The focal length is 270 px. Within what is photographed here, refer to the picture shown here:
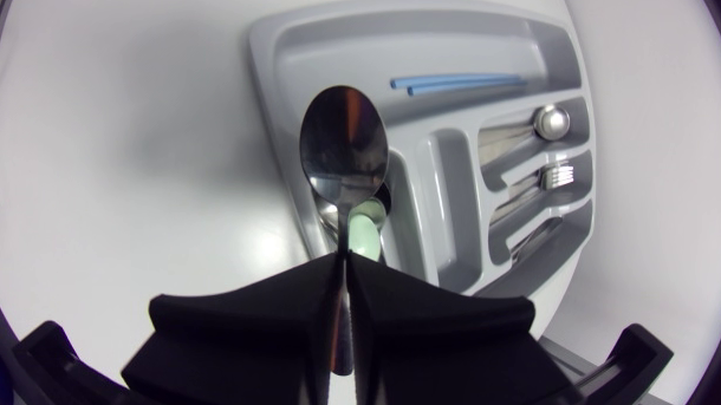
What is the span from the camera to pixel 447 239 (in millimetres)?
215

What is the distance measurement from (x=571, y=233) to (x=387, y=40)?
340 millimetres

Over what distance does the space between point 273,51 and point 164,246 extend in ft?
0.47

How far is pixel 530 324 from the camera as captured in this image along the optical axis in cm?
4.0

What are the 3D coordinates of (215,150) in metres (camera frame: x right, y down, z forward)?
(-0.092, -0.032, 0.151)

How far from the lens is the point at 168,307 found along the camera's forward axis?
1.38 inches

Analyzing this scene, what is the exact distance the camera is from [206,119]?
145mm

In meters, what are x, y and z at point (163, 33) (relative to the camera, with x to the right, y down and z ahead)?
(-0.133, -0.114, 0.118)

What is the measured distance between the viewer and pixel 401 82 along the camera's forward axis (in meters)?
0.18

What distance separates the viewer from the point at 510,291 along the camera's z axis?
0.25 m

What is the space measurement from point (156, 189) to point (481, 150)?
26.4 cm

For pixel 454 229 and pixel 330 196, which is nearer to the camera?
pixel 330 196

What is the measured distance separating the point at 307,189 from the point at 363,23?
113mm

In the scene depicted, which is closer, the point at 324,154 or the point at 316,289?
the point at 316,289

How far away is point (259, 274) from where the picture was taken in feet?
0.57

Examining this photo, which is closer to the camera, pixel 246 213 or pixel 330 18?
pixel 330 18

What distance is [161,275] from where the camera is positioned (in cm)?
14.7

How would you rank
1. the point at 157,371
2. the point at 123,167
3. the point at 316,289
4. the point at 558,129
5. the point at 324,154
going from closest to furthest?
the point at 157,371
the point at 316,289
the point at 324,154
the point at 123,167
the point at 558,129

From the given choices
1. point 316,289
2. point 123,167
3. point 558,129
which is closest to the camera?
point 316,289

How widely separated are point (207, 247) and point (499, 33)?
0.33 metres

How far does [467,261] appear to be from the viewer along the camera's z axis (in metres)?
0.21

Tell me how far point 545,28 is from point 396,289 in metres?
0.32

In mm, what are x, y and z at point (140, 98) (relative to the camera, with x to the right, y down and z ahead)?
(-144, -67, 123)
